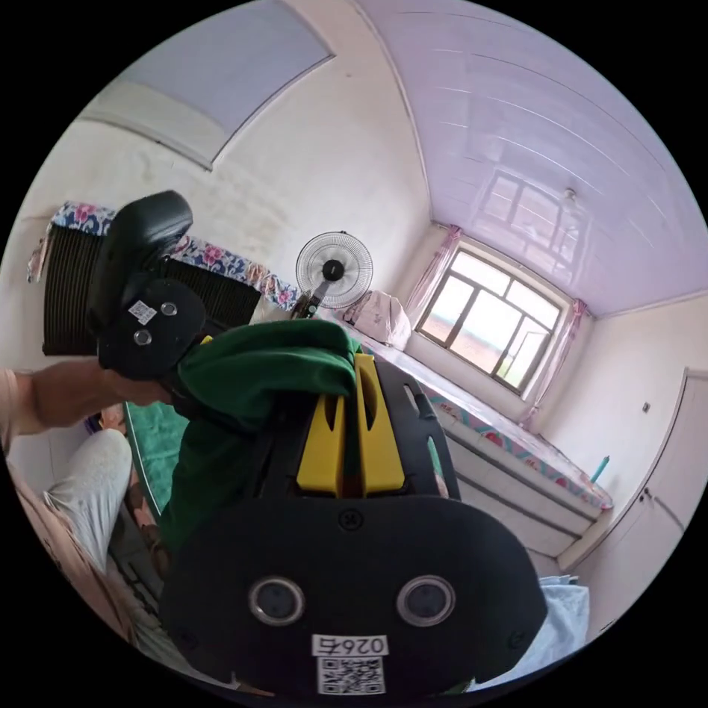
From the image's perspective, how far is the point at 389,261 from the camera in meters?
3.542

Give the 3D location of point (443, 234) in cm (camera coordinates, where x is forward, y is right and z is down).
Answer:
(400.1, 196.9, -264.7)

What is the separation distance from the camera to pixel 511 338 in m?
3.604

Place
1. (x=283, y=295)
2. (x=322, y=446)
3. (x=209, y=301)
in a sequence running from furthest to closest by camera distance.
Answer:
(x=283, y=295)
(x=209, y=301)
(x=322, y=446)

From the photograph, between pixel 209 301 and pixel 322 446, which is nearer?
pixel 322 446

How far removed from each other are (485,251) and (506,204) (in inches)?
54.00

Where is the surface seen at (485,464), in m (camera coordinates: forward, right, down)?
(1.632, 1.285, 1.066)

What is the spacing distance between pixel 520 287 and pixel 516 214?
1640 millimetres

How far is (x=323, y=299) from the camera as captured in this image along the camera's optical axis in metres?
1.865

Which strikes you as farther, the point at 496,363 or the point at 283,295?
the point at 496,363

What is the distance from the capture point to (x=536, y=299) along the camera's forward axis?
3406 millimetres

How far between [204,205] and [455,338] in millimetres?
4359

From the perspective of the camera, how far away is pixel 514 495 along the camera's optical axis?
4.955ft

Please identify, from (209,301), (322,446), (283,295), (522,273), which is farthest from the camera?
(522,273)

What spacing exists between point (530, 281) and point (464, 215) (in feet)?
6.495

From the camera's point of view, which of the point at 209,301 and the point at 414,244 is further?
the point at 414,244

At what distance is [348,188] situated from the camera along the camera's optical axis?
6.902 feet

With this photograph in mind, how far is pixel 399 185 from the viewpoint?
268.3 centimetres

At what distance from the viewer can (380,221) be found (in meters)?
2.832

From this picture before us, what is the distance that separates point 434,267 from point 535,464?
378.7 cm

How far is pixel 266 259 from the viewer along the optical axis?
1.844 metres

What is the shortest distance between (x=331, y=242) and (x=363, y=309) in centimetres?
172.3

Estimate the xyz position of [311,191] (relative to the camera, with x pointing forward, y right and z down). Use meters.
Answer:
(1.796, -0.448, -1.682)
